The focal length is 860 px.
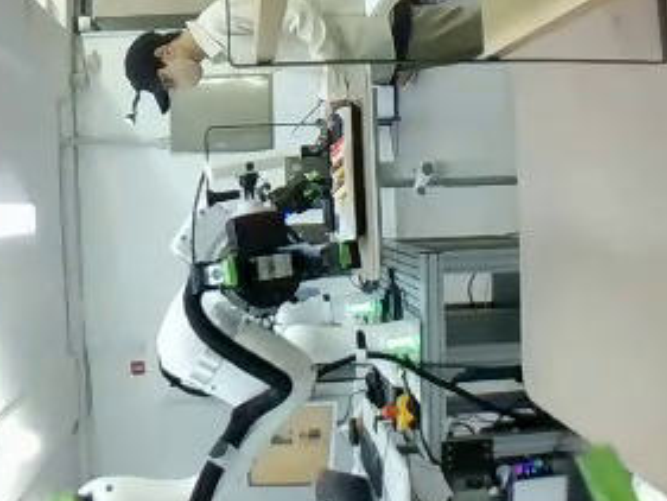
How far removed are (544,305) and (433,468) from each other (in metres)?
1.549

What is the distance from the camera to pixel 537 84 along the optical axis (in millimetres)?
979

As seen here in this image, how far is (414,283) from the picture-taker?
8.043 ft

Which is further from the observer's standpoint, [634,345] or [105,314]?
[105,314]

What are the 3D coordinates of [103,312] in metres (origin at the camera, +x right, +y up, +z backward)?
(-1.679, -0.457, -6.057)

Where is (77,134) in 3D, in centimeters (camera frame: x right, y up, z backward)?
(-184.7, 83.4, -590.9)

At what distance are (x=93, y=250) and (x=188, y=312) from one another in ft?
17.811

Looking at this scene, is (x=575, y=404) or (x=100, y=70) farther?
(x=100, y=70)

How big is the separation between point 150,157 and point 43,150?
87.3cm

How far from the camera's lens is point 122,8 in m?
5.904

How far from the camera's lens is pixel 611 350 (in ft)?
2.645

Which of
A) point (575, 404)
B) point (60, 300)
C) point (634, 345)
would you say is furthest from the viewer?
point (60, 300)

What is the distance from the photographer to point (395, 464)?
8.438 ft

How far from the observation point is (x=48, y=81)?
5.507 metres

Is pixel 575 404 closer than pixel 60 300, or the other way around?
pixel 575 404

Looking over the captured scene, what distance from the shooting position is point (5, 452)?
426.0 cm

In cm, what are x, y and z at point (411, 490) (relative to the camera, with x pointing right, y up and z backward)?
(23.0, -69.7, -240.5)

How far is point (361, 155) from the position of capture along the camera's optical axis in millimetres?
2333

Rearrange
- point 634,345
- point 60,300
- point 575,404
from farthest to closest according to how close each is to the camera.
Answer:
point 60,300
point 575,404
point 634,345

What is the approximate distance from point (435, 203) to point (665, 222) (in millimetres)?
2468

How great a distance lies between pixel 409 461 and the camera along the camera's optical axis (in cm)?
245.6

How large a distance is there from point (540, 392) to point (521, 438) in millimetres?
1497

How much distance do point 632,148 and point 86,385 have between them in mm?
5837
